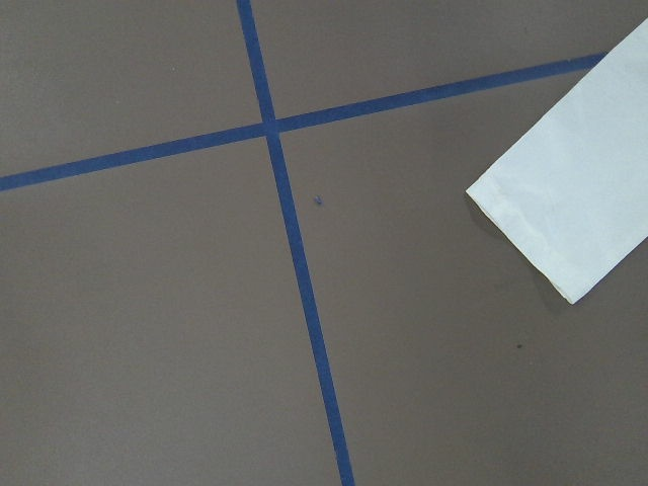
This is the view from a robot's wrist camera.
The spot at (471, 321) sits 36.2 centimetres from the camera.
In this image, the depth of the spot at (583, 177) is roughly 36.1 centimetres.
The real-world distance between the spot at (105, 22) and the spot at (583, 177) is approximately 37.7 centimetres.
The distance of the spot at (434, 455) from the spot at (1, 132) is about 40.6 centimetres.
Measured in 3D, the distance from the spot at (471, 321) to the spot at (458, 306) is 1.6 centimetres.
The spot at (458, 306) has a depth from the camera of 36.1 centimetres.
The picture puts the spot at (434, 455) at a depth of 36.4 centimetres.
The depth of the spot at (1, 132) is 34.5 centimetres.
